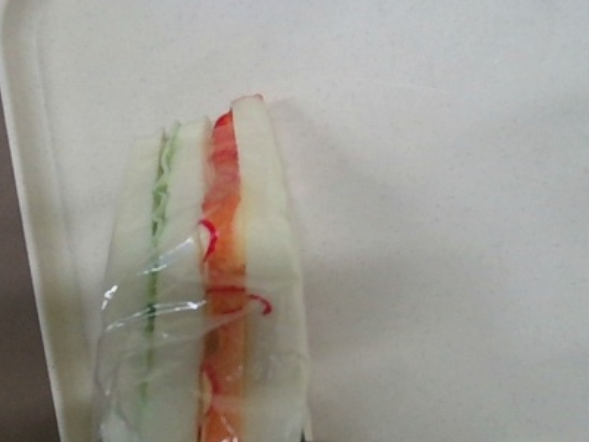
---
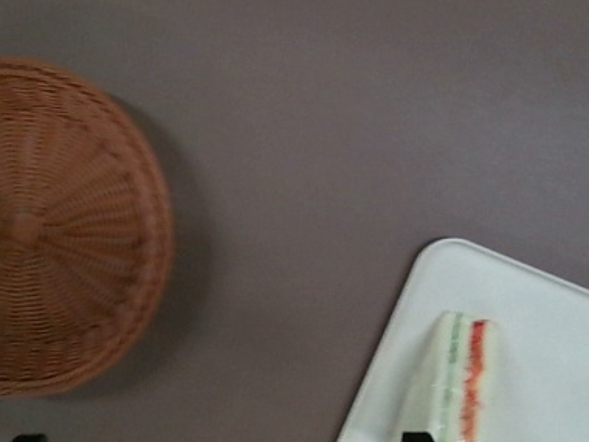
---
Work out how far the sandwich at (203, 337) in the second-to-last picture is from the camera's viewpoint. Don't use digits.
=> Twelve centimetres.
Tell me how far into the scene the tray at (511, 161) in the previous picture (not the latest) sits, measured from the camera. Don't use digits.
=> Twenty centimetres.
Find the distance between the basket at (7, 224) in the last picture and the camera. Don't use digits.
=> Fifty-six centimetres.
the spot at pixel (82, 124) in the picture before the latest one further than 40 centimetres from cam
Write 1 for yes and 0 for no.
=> 0
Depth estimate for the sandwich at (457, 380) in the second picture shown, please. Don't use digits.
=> Fifty-four centimetres.
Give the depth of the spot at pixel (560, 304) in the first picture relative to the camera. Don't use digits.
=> Twenty-one centimetres.
